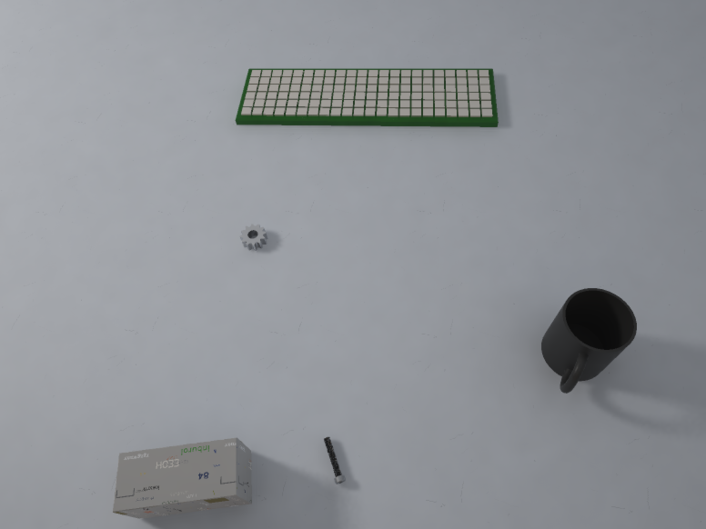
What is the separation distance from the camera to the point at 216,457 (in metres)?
0.54

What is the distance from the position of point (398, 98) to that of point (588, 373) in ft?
1.72

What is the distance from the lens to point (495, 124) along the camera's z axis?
0.84m

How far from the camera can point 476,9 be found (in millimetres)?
1013

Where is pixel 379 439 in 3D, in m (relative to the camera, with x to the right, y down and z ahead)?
(0.031, 0.204, 0.606)

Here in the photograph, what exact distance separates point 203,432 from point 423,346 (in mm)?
288

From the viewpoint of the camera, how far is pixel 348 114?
860 millimetres

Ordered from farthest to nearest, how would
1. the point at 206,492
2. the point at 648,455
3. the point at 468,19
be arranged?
the point at 468,19, the point at 648,455, the point at 206,492

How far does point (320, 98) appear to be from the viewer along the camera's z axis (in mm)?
888

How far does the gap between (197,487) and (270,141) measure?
546 millimetres

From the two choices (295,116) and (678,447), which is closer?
(678,447)

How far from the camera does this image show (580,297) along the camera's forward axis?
600 mm

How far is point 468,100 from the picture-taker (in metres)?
0.87

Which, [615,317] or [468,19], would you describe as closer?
[615,317]

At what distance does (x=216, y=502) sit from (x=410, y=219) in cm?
44.7

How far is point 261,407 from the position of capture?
2.077 feet

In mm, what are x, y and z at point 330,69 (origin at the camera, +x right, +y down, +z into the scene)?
(-40, -347, 926)
